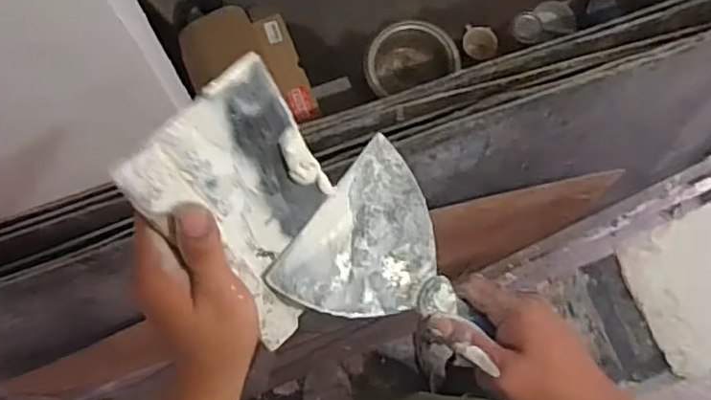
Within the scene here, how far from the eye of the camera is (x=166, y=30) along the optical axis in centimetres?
161.4

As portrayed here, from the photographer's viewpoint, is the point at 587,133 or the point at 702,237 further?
the point at 587,133

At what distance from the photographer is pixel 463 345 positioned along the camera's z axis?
45.9cm

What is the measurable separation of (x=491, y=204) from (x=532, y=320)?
1.702m

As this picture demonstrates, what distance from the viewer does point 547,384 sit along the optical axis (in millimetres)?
449

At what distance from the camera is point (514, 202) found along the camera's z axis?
6.871 feet

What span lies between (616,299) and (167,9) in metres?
1.355

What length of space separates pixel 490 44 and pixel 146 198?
139.3 cm

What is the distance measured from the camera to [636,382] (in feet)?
4.979

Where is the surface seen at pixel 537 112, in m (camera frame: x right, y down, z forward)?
(0.429, -0.208, 1.499)

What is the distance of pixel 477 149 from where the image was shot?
5.010 ft

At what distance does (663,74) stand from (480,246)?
0.907 m

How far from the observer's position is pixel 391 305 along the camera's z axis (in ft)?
1.544

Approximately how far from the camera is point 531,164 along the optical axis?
1.788 metres

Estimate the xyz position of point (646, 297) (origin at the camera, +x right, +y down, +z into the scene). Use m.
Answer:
(0.699, 0.234, 1.538)

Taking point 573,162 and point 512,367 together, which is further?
point 573,162

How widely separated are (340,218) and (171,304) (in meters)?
0.142

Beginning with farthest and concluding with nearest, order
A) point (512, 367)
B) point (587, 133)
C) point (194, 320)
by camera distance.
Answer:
point (587, 133), point (512, 367), point (194, 320)

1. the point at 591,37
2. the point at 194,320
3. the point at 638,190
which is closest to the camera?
the point at 194,320

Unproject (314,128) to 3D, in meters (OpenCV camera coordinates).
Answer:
(-0.087, -0.151, 1.313)

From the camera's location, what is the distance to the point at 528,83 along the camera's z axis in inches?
56.03

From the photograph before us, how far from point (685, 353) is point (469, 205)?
0.814 meters
